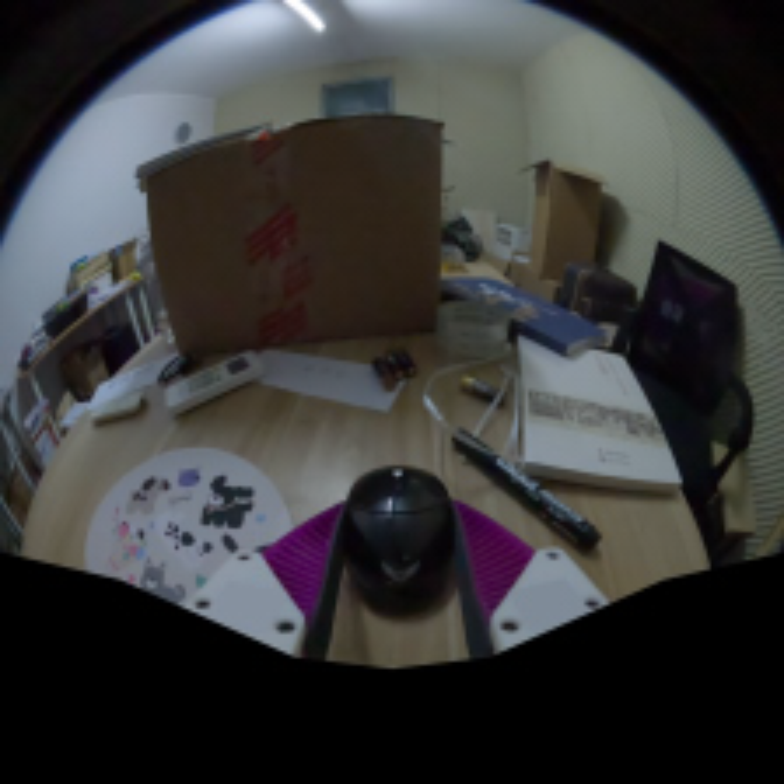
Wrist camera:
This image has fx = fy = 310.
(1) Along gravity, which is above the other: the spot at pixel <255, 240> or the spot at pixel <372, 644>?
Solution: spot at pixel <255, 240>
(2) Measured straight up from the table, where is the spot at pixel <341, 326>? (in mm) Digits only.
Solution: 24
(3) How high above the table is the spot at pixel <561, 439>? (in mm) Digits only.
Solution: 17
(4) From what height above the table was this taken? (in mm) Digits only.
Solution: 189
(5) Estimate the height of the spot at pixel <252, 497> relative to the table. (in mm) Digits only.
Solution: 0
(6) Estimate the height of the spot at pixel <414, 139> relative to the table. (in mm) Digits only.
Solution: 280
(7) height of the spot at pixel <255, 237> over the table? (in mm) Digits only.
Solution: 165
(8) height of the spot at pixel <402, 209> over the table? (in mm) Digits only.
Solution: 180
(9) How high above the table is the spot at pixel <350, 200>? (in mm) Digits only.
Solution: 196
